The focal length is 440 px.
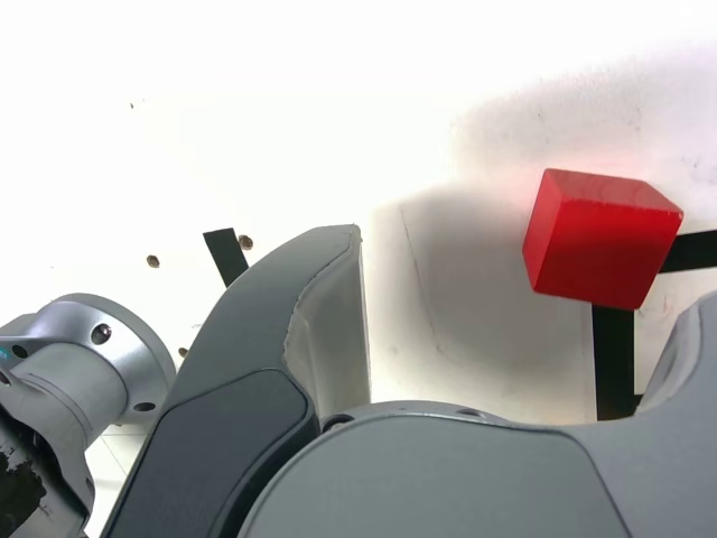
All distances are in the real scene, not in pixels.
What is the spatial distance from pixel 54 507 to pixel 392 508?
269mm

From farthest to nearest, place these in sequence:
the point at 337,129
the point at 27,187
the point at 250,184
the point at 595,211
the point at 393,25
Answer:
1. the point at 27,187
2. the point at 250,184
3. the point at 337,129
4. the point at 393,25
5. the point at 595,211

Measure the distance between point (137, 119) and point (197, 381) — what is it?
0.619 ft

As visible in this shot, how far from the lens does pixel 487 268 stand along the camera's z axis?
213 millimetres

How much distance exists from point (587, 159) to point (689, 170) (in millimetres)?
39

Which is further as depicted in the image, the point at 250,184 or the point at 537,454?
the point at 250,184

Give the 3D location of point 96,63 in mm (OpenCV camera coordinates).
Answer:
(-125, -100, 210)

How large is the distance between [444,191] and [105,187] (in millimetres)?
184

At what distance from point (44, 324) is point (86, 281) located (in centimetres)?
3.7

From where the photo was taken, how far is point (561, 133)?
0.179 metres

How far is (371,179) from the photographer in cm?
20.6

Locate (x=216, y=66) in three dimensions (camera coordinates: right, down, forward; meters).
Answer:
(-0.063, -0.092, 0.198)

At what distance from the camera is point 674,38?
0.157 meters

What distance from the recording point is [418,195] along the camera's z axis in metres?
0.204

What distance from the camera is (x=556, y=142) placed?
0.594 feet

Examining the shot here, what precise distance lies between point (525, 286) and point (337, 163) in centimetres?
10.8

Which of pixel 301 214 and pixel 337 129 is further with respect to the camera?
pixel 301 214

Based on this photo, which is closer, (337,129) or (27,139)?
(337,129)

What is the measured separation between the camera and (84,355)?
26.5 cm

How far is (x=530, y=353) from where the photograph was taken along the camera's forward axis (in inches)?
9.01

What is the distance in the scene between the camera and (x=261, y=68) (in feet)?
0.637

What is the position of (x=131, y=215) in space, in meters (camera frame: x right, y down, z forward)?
(-0.126, -0.030, 0.246)

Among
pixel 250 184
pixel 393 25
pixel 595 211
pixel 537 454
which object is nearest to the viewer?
pixel 537 454
